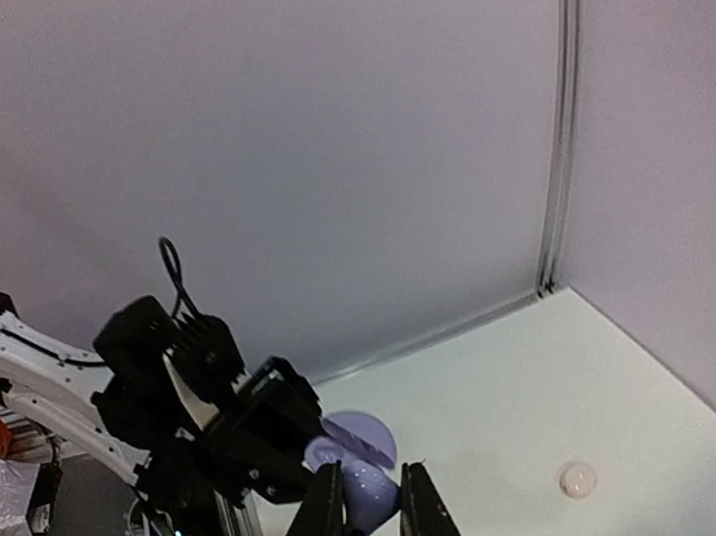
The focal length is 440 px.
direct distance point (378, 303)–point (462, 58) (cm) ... 42.8
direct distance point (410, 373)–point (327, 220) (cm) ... 29.0
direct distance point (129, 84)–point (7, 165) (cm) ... 19.5
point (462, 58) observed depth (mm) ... 588
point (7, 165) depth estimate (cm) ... 42.3
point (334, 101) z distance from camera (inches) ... 21.9
